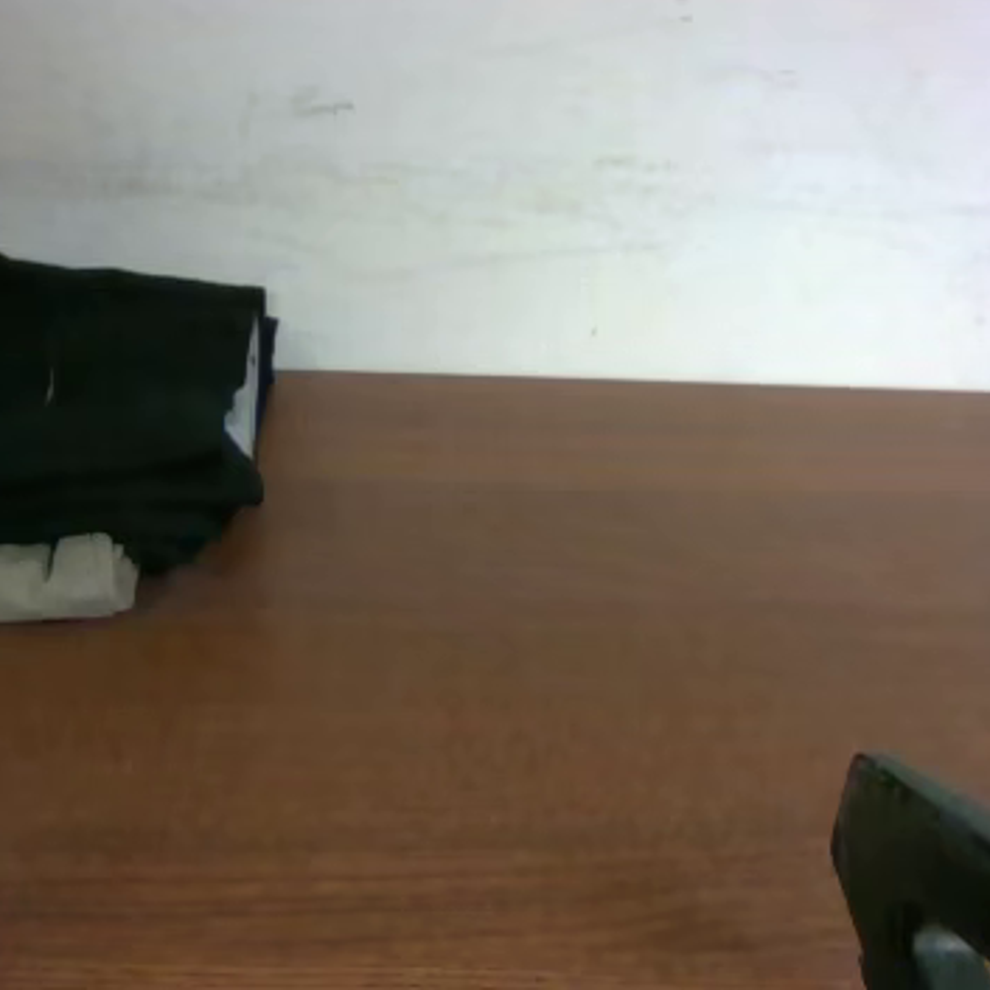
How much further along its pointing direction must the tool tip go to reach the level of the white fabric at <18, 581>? About 24.4 cm
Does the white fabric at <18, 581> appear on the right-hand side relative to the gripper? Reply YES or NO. NO
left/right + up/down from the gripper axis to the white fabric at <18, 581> Left 15.7 cm, down 12.5 cm
